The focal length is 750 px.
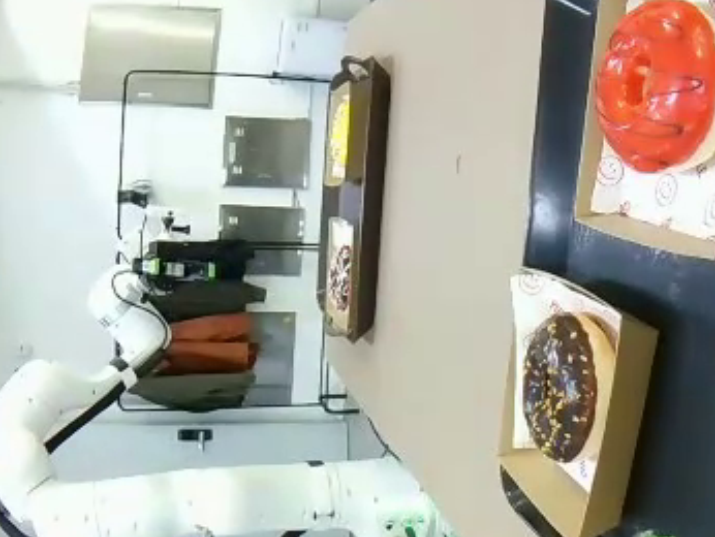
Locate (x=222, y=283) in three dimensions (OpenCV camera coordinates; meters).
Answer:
(-0.780, 0.081, 4.270)

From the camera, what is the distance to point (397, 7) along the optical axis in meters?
0.939

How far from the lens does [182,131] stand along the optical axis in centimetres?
438.3

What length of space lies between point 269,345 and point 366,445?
907mm

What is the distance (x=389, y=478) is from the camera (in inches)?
45.99

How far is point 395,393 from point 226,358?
11.485 ft

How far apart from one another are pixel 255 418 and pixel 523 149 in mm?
4176

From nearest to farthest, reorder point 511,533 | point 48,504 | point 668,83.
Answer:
point 668,83 → point 511,533 → point 48,504

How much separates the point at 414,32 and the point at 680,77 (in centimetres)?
58.0

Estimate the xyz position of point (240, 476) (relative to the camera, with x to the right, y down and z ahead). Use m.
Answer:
(-0.183, 0.317, 1.116)

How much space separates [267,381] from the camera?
460.8 centimetres

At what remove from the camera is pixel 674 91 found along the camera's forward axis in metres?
0.334

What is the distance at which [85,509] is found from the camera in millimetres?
1015

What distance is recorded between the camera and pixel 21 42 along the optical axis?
4.096 meters

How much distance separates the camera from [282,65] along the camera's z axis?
446.2cm

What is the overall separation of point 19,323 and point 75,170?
3.189ft

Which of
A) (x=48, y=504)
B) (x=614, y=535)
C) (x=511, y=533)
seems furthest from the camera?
(x=48, y=504)

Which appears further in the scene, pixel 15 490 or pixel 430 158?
pixel 15 490

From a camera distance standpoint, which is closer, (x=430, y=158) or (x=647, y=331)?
(x=647, y=331)

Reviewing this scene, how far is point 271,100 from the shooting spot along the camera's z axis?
14.761ft

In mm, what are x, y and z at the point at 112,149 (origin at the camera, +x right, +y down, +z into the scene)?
(-1460, -726, 4289)

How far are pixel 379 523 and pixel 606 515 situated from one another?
79.0cm

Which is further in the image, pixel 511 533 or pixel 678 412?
pixel 511 533
